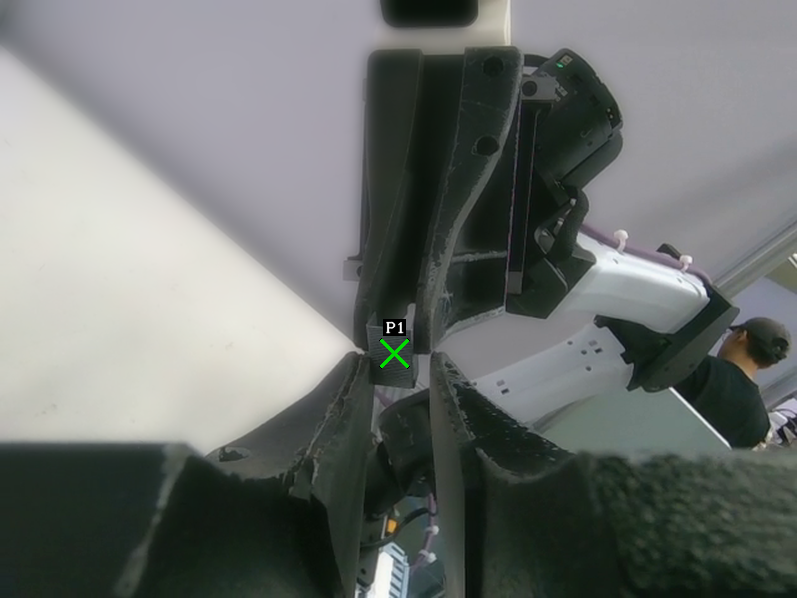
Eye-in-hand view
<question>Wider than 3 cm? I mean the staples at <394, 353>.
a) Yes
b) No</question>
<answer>b) No</answer>
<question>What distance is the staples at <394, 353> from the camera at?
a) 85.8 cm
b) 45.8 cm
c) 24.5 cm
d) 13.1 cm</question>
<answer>d) 13.1 cm</answer>
